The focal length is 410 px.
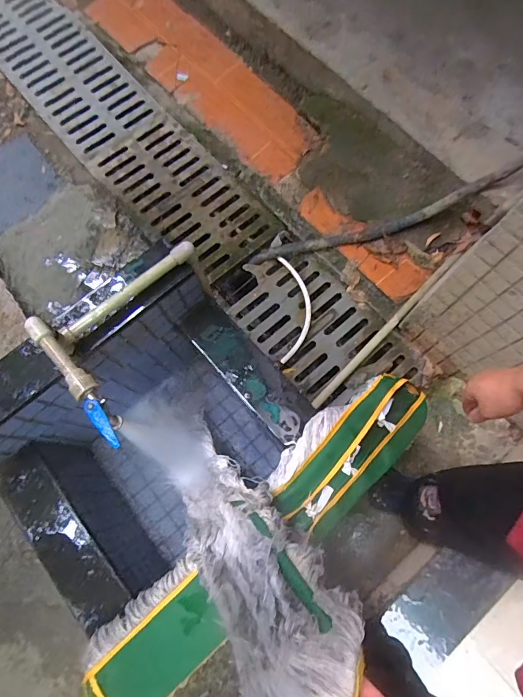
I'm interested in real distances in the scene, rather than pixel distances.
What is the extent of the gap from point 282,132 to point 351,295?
2.555ft

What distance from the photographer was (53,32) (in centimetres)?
160.7

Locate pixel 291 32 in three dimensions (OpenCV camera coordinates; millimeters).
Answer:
(105, -1103, 1431)

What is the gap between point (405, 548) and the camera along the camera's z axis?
1098 millimetres

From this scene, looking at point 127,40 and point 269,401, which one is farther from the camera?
point 127,40

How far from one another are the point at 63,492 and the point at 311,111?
4.771ft

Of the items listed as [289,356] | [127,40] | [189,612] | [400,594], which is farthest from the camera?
[127,40]

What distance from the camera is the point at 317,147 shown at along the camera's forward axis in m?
1.550

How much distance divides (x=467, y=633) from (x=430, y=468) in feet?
1.247

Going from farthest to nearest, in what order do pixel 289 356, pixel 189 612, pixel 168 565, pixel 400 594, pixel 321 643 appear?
pixel 289 356, pixel 168 565, pixel 400 594, pixel 189 612, pixel 321 643

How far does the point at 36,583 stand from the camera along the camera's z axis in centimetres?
109.8

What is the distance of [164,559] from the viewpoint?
42.80 inches

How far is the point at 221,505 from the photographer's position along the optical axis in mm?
820

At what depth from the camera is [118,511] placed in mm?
1122

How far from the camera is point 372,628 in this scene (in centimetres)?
97.5

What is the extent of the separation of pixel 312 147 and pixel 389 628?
153.4 centimetres

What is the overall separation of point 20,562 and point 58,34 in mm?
1894

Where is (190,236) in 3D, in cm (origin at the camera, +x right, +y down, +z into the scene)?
(-24.5, -38.8, 141.7)

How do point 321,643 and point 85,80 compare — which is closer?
point 321,643

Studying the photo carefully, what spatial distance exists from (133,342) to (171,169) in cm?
86.7

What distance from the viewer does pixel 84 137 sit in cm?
154.7

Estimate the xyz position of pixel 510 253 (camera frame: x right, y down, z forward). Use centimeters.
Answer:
(46.8, -17.8, 76.9)

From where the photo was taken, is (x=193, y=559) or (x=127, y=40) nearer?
(x=193, y=559)
